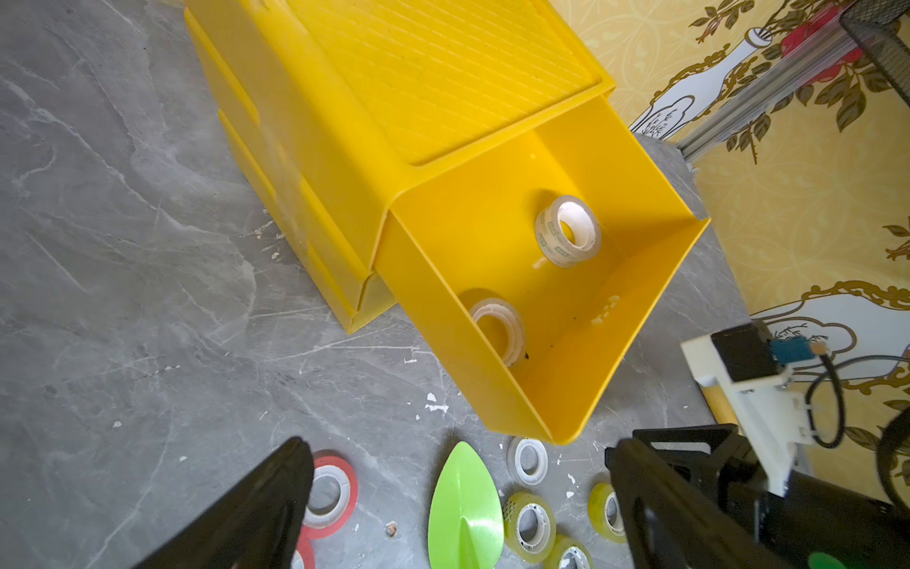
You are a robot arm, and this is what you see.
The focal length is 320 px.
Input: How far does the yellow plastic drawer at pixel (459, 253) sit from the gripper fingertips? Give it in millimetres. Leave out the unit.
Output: 126
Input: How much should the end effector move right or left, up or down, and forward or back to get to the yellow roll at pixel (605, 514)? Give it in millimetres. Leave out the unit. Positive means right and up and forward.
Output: 150, -257, 121
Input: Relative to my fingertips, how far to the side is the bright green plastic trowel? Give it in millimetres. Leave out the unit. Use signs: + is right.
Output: 8
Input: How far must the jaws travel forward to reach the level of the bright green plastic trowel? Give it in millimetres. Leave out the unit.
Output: 104
